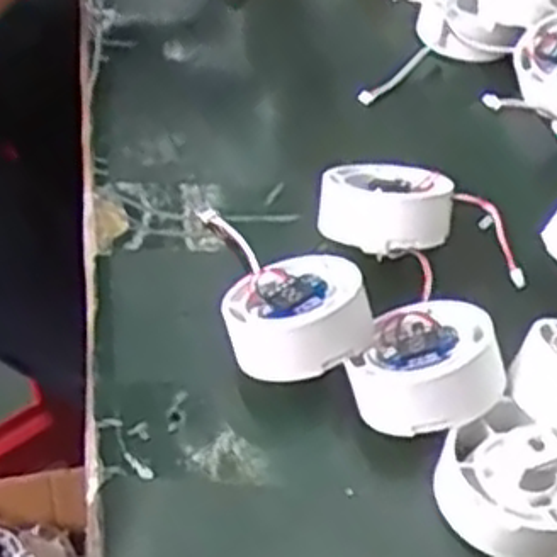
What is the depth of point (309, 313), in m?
0.392
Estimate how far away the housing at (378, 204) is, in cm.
44.9
